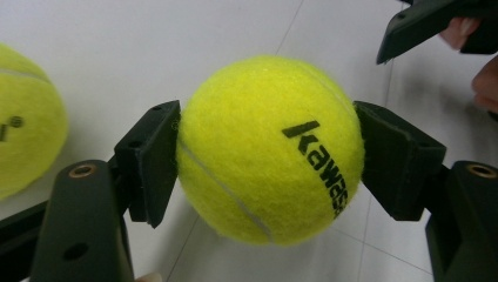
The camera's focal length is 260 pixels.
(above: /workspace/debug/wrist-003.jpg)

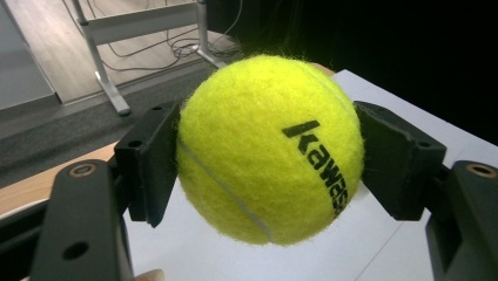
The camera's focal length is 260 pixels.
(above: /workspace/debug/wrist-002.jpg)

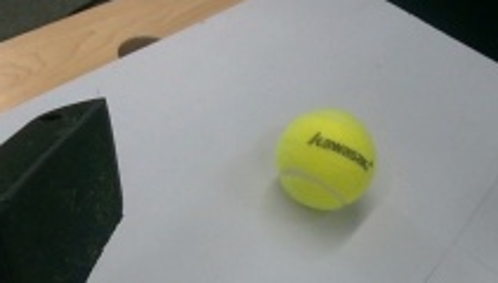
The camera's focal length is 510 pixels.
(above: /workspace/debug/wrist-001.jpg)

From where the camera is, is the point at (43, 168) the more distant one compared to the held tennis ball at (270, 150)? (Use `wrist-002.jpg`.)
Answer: Yes.
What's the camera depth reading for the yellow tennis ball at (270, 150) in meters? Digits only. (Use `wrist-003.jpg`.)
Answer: 0.058
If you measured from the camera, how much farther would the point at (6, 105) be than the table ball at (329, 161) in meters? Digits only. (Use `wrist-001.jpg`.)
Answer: 0.113
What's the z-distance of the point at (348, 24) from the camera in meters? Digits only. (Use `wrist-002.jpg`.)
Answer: 1.312
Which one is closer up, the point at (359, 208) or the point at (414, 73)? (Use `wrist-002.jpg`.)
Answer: point at (359, 208)
